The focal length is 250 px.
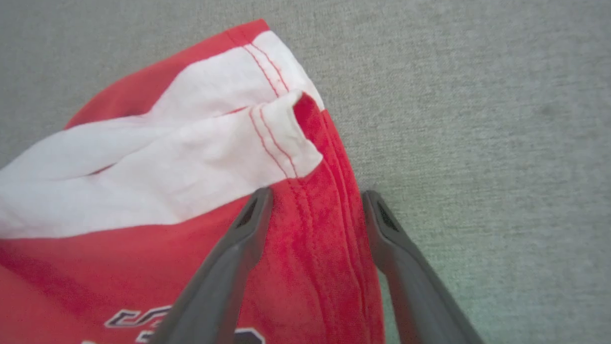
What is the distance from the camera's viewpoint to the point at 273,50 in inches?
4.22

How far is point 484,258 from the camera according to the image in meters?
0.083

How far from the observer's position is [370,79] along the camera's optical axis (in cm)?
10.0

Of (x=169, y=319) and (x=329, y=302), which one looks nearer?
(x=169, y=319)

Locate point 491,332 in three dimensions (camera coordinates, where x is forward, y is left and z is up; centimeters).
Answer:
(7.9, -6.2, -5.4)

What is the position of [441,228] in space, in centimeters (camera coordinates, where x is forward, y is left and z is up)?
(8.7, -4.8, -2.0)

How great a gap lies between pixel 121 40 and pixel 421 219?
0.181 meters

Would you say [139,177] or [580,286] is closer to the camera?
[580,286]

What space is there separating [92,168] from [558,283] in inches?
7.51

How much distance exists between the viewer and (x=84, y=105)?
0.123 meters

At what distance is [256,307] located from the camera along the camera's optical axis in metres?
0.096

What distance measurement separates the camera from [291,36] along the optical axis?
11.2 centimetres

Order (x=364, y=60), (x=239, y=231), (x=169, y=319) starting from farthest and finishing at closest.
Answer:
(x=364, y=60) → (x=239, y=231) → (x=169, y=319)

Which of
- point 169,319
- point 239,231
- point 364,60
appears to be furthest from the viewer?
point 364,60

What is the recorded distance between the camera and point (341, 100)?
0.101 m

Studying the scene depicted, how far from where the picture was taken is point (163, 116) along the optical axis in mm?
112

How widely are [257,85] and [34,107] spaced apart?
0.502ft

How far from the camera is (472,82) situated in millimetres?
92

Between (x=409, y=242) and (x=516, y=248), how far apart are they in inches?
1.59

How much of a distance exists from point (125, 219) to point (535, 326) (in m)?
0.163

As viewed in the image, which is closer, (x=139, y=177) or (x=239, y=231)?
(x=239, y=231)

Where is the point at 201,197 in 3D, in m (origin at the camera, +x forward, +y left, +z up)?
(0.105, 0.045, -0.011)

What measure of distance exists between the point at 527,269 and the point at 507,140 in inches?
1.75
